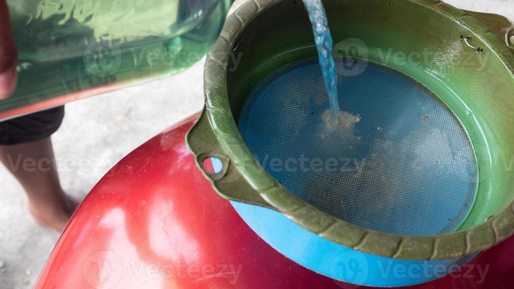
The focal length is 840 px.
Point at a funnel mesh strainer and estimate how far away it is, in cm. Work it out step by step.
Position in the image: (363, 148)
Edges: (247, 99), (474, 193)
Span in pixels = sqrt((474 - 247)**2 + (193 - 99)**2) = 246 px
Real span ~ 14.4 cm
Depth = focal length * real span / span in pixels = 840 * 14.4 / 246 = 49.2 cm
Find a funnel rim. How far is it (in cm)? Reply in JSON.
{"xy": [335, 228], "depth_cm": 39.1}
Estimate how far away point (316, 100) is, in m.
0.51
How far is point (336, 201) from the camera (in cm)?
46.9
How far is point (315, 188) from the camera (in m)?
0.47
